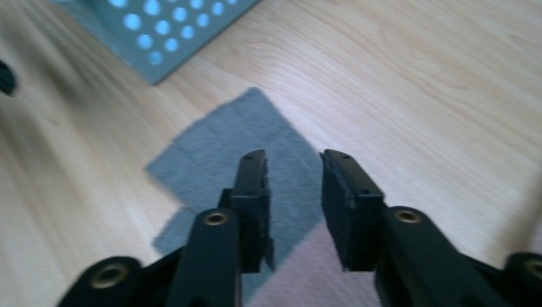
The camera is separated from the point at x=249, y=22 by 22.9 centimetres.
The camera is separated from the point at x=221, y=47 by 22.1 centimetres.
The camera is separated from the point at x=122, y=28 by 16.2 centimetres.
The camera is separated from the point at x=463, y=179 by 16.7 centimetres.
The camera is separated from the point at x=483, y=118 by 18.2 centimetres.
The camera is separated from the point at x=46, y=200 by 18.1 centimetres.
